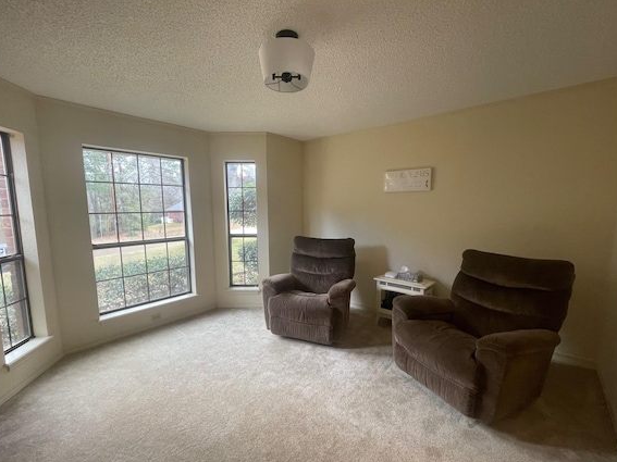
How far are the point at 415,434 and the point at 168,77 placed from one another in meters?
2.94

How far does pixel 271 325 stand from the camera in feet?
9.32

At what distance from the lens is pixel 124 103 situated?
2500 mm

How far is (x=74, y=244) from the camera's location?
2530 millimetres

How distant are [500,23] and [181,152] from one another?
10.1ft

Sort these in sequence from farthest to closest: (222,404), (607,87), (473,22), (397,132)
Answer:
(397,132) > (607,87) > (222,404) > (473,22)

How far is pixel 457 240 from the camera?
294 cm

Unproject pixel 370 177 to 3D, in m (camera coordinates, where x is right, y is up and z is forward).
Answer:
(0.77, 0.67, 3.51)

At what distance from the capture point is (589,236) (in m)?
2.33

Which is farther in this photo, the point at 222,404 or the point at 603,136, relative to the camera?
the point at 603,136

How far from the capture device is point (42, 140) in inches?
91.8

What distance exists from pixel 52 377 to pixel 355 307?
10.5 ft

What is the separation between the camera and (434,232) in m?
3.09

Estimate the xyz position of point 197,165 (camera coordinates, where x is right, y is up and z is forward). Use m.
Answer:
(-1.40, 0.81, 3.40)

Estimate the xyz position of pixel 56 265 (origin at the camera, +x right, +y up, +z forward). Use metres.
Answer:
(-2.35, -0.33, 2.43)

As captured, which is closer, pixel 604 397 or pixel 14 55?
pixel 14 55

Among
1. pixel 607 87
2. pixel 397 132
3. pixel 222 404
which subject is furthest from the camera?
pixel 397 132

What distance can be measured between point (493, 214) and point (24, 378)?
4304 millimetres

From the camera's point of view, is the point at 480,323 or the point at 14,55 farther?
the point at 480,323

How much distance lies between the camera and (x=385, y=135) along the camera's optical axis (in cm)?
336

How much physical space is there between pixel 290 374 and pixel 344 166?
2.60 metres

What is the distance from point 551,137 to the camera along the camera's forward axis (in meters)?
2.43

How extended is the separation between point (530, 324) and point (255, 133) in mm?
3364
